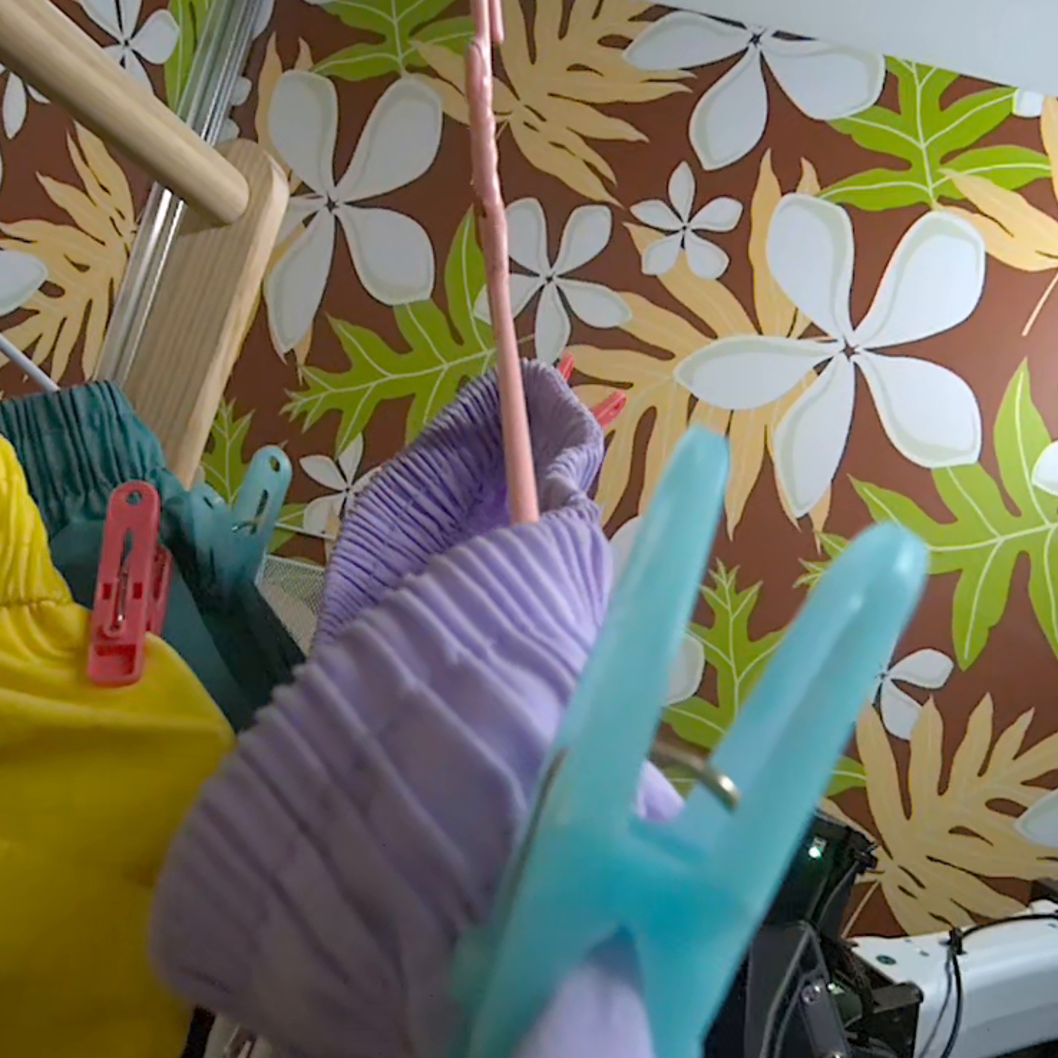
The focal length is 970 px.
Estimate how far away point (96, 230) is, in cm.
87.4
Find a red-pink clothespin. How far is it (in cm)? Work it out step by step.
Pixel: (135, 559)
Edge pixels: (117, 686), (148, 483)
Apparent size = √((148 − 117)² + (686 − 483)²) = 205 px
Real size ≈ 5.3 cm
Depth = focal length × real size ÷ apparent size = 970 × 5.3 ÷ 205 = 25.1 cm
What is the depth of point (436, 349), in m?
0.895
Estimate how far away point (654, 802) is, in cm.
9.0
